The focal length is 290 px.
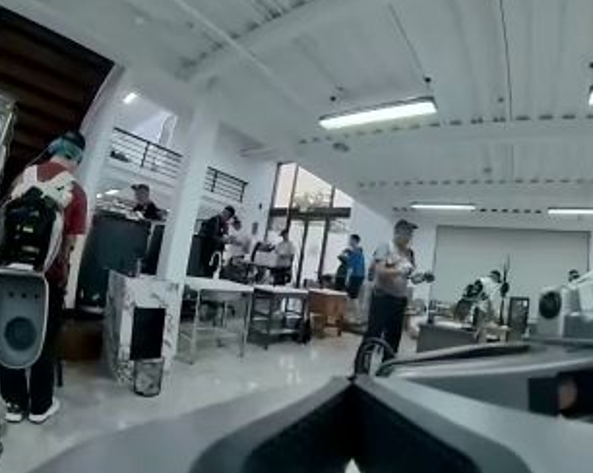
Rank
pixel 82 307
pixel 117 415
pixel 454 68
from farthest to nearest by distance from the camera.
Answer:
pixel 82 307, pixel 454 68, pixel 117 415

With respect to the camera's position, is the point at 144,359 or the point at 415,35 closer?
the point at 415,35

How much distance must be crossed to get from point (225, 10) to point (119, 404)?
2.920 metres

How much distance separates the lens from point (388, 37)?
1.905 meters

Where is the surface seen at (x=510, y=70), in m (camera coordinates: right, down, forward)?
(1.690, -1.377, 1.783)

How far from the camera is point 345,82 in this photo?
259.3 centimetres

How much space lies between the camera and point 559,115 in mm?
2023

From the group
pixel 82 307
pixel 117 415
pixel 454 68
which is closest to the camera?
pixel 117 415

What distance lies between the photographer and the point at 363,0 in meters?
1.436

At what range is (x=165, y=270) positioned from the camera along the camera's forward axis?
2.791 metres

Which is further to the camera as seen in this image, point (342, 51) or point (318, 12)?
point (342, 51)

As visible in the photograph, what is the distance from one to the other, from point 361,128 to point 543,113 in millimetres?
2084

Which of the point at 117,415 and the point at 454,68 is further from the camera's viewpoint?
the point at 454,68

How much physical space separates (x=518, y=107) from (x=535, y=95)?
0.242m

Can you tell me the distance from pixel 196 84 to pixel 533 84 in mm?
3178

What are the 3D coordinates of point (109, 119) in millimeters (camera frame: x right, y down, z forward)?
(-1769, -1074, 2458)

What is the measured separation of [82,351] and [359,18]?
3.433 meters

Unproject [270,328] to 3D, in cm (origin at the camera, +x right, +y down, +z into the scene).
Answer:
(-34.6, 116.1, 362.3)

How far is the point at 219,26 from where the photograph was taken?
2138mm

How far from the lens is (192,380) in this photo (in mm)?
2324

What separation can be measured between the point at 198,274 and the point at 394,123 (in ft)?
9.613

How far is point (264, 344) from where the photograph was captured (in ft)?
11.935

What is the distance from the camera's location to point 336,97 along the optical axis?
289.0cm
